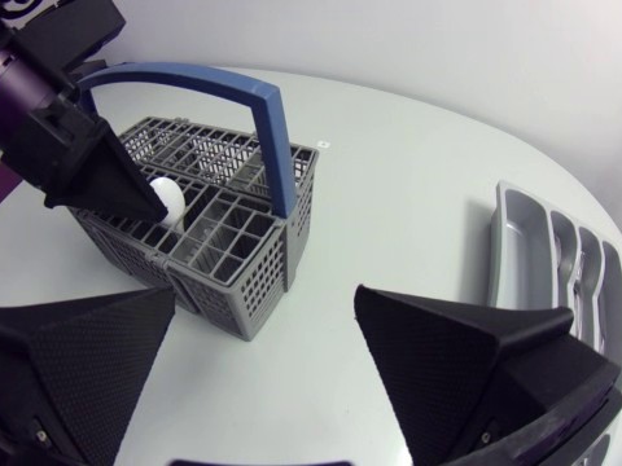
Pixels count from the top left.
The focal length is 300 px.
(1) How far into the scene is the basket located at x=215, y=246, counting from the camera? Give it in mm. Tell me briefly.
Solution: Roughly 191 mm.
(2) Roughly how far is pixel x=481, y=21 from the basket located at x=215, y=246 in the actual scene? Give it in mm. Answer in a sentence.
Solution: I'd say 624 mm.
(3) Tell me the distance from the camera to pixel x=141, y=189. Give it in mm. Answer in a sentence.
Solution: I'd estimate 145 mm.
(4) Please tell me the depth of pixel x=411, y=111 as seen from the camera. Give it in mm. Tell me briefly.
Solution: Somewhere near 542 mm.
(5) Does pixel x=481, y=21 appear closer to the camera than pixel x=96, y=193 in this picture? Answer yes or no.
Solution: no
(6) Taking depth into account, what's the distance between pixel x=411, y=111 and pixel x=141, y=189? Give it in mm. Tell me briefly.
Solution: Somewhere around 546 mm.
